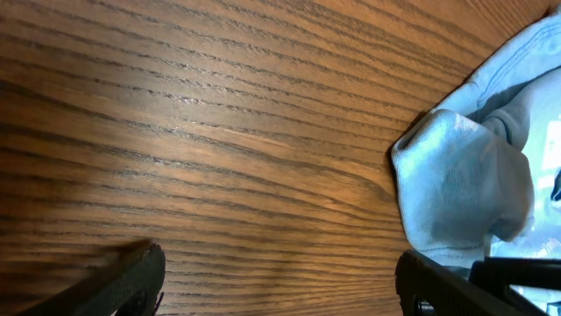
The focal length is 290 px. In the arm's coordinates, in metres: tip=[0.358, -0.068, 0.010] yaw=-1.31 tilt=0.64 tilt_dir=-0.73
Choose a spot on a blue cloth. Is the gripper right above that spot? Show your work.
Blue cloth: pixel (462, 165)
Going straight down, the gripper lands at: (247, 235)
Gap right in the picture ≈ 0.124 m
Gap up in the picture ≈ 0.023 m
Picture right, in the arm's axes = (cos(yaw), sin(yaw)) = (cos(-1.31), sin(-1.31)) = (0.258, -0.966)
Picture up, in the arm's axes = (-sin(yaw), cos(yaw)) = (0.966, 0.258)
Move = gap right × picture right + gap up × picture up = 0.124 × (0.258, -0.966) + 0.023 × (0.966, 0.258) = (0.054, -0.114) m
Target = tip + move = (0.358, -0.068) + (0.054, -0.114) = (0.412, -0.182) m
Length of the move = √(0.054² + (-0.114)²) = 0.126 m
Lined up (within 0.02 m)? 0.126 ≥ 0.02, so no
